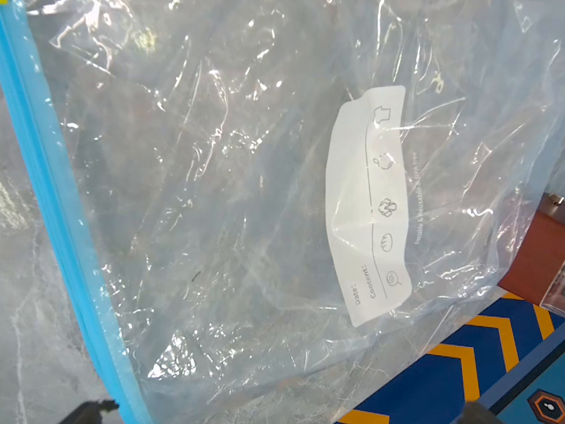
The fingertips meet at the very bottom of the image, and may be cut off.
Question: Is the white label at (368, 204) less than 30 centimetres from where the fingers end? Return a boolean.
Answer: true

